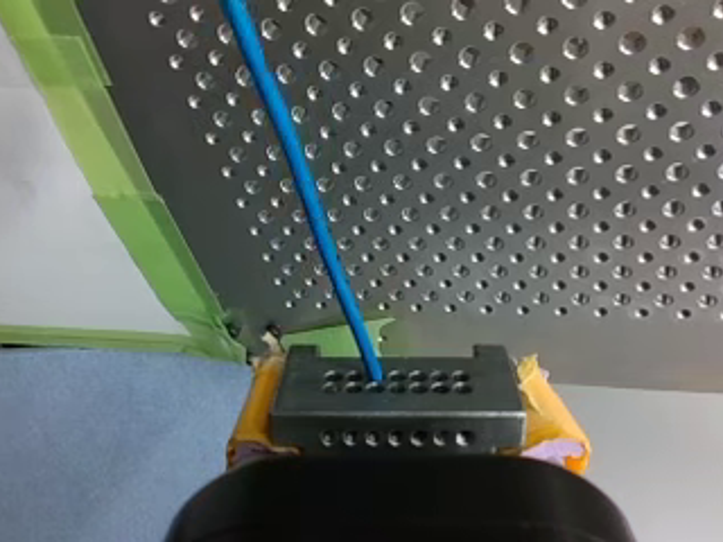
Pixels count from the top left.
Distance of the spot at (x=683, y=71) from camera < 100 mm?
No.
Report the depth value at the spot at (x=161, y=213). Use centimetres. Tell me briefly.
From where the picture was taken, the spot at (x=161, y=213) is about 38.8 cm away.
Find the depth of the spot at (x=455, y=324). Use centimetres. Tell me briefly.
The z-distance from the camera to the spot at (x=455, y=324) is 39.4 cm.
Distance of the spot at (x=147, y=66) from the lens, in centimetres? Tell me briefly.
The spot at (x=147, y=66) sits 31.6 cm from the camera.
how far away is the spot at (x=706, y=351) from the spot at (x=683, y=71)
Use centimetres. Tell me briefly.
The spot at (x=683, y=71) and the spot at (x=706, y=351) sit about 17.1 cm from each other.
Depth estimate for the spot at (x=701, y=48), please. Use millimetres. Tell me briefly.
The spot at (x=701, y=48) is at a depth of 248 mm.
